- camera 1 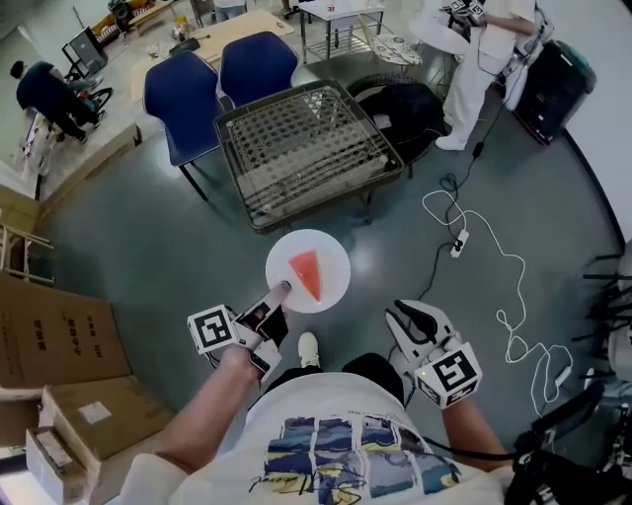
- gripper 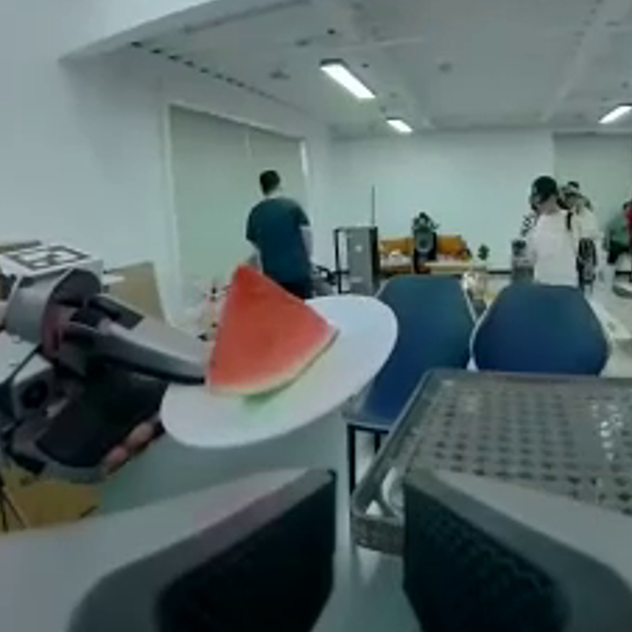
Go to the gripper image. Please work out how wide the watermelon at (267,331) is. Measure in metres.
0.056 metres

